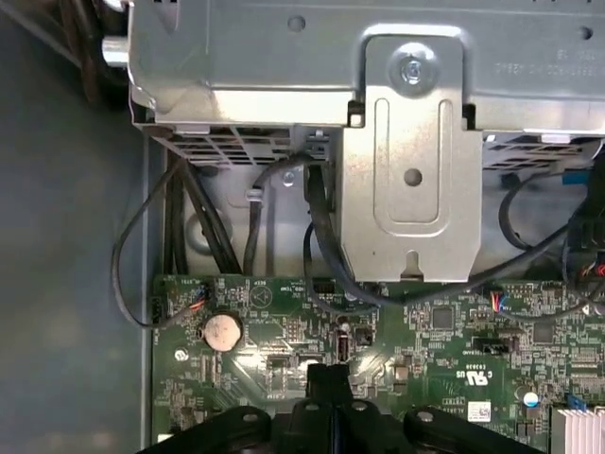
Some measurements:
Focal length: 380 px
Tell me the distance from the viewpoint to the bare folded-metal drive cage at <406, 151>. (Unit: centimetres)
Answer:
About 13 cm
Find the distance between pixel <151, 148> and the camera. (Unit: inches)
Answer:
About 8 in
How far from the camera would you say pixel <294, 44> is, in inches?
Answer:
About 5 in
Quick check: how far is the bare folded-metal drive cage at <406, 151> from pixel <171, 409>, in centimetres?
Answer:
About 18 cm
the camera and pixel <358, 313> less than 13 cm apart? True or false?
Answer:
False
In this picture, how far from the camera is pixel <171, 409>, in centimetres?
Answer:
About 21 cm
